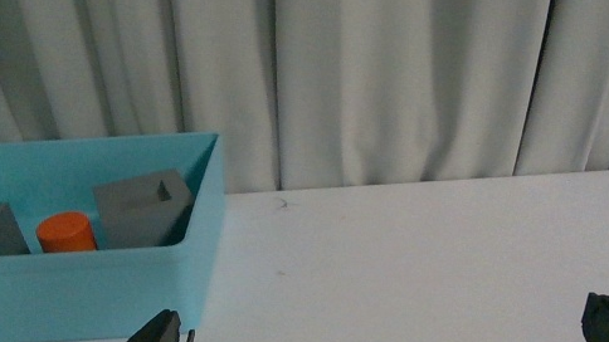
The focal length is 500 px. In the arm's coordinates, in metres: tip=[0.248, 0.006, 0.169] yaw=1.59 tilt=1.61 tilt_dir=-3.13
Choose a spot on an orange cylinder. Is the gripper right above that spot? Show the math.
Orange cylinder: at (64, 233)
Where the gripper would land: below the image
Offset right in the image ≈ -0.248 m
Offset up in the image ≈ 0.314 m
Image right, in the arm's axes = (cos(yaw), sin(yaw)) = (cos(1.59), sin(1.59)) = (-0.019, 1.000)
Image up, in the arm's axes = (-sin(yaw), cos(yaw)) = (-1.000, -0.019)
Move = offset right * image right + offset up * image up = -0.248 * (-0.019, 1.000) + 0.314 * (-1.000, -0.019) = (-0.309, -0.254) m
New position = tip + move = (0.248, 0.006) + (-0.309, -0.254) = (-0.061, -0.248) m
Length of the move = sqrt((-0.309)^2 + (-0.254)^2) = 0.400 m
Lined up (within 0.02 m)? 0.400 >= 0.02, so no
